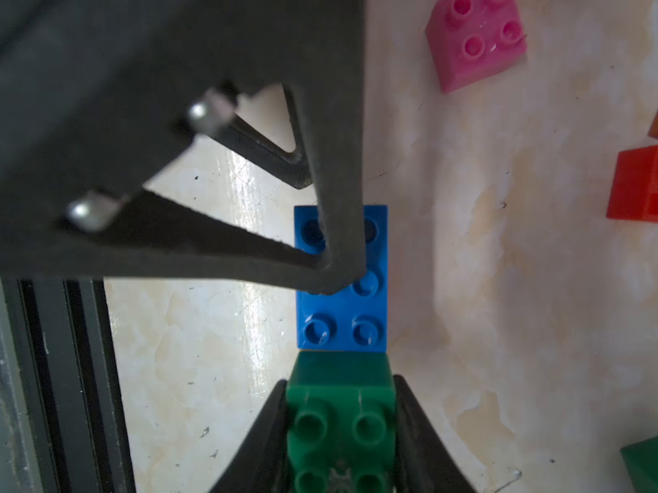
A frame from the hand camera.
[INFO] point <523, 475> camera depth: 15.5 centimeters
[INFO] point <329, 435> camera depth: 7.9 centimeters
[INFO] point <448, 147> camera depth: 13.9 centimeters
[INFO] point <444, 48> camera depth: 11.6 centimeters
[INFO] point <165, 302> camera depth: 16.6 centimeters
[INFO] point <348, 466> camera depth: 7.9 centimeters
